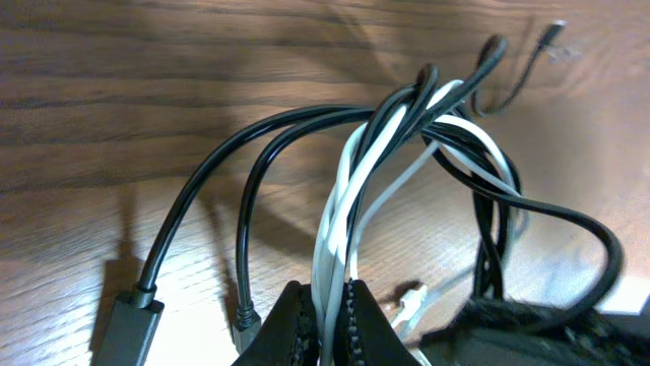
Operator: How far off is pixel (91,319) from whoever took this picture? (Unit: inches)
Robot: 4.4 inches.
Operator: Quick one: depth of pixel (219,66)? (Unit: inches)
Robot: 5.2 inches.
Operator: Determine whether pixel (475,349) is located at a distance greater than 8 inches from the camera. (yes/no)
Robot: No.
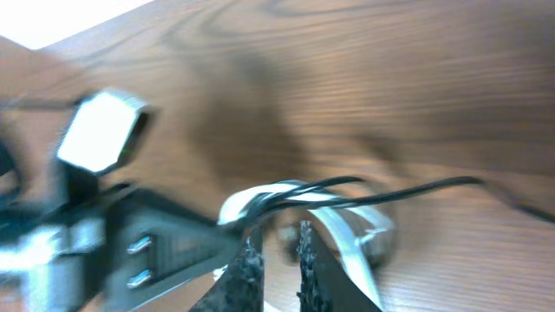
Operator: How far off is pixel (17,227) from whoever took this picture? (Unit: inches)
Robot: 6.2 inches.
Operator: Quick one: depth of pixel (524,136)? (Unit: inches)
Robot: 8.4 inches.
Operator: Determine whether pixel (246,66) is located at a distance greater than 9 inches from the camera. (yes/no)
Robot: Yes.
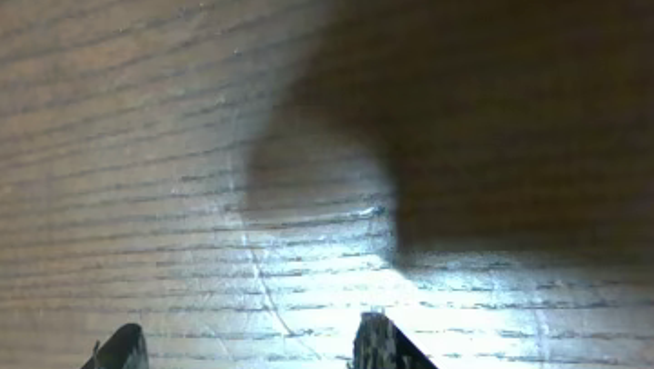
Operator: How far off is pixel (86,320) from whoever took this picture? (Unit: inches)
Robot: 5.5 inches.
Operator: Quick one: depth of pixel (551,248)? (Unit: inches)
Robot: 4.1 inches.
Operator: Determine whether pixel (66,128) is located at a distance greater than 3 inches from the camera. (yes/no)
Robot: Yes.
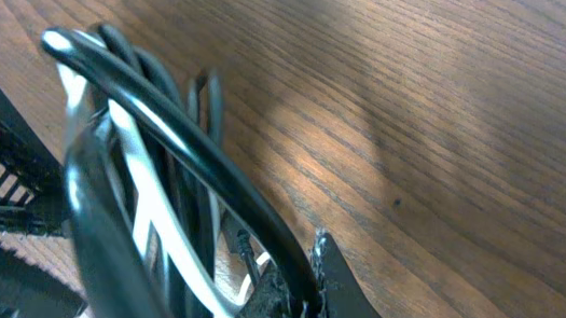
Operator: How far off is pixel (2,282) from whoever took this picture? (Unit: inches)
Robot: 3.8 inches.
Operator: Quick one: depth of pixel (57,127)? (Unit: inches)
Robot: 9.3 inches.
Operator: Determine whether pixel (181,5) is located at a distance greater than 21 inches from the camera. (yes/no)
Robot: No.
